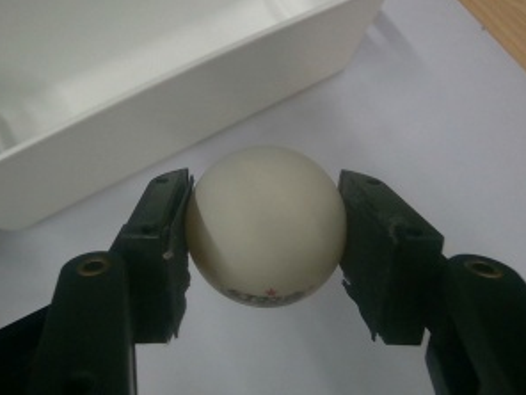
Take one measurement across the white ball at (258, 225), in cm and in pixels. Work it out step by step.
True span ≈ 3.7 cm
Edge pixels: (187, 225), (345, 225)
Span in pixels = 345 - 187 = 158 px
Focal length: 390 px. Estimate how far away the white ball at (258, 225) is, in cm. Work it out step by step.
Depth = focal length * true span / span in pixels = 390 * 3.7 / 158 = 9.1 cm
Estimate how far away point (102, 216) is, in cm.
25.1
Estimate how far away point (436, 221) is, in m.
0.250
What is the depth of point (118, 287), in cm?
6.4
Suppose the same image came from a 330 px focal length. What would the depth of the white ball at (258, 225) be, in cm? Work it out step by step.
Depth = focal length * true span / span in pixels = 330 * 3.7 / 158 = 7.7 cm
